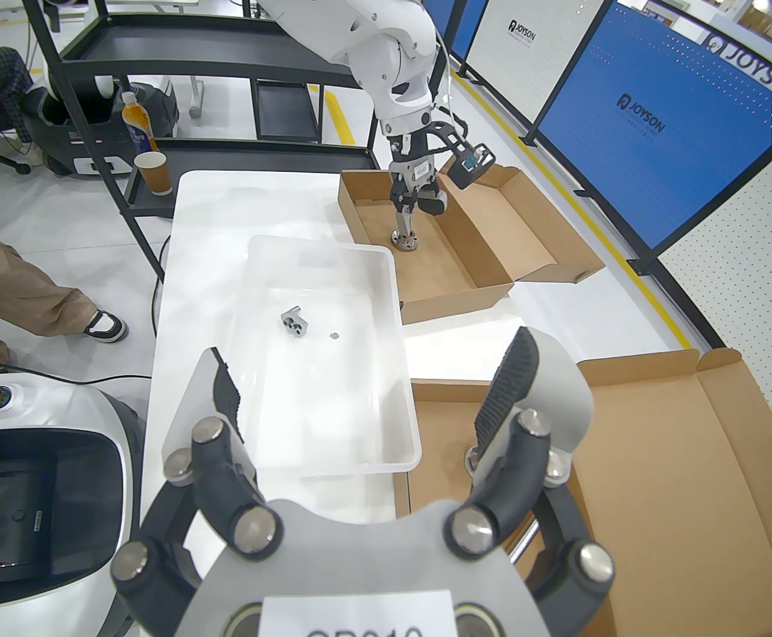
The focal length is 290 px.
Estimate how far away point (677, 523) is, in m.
0.280
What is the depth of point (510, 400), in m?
0.082
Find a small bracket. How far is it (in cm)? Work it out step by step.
Position in the image: (294, 320)
Edge pixels: (289, 310), (301, 336)
Size in pixels = √((301 - 289)² + (336 - 310)²) = 29 px
Real size ≈ 4.4 cm
Distance from the camera = focal length · real size / size in pixels = 290 · 4.4 / 29 = 44.0 cm
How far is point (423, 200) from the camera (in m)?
0.487
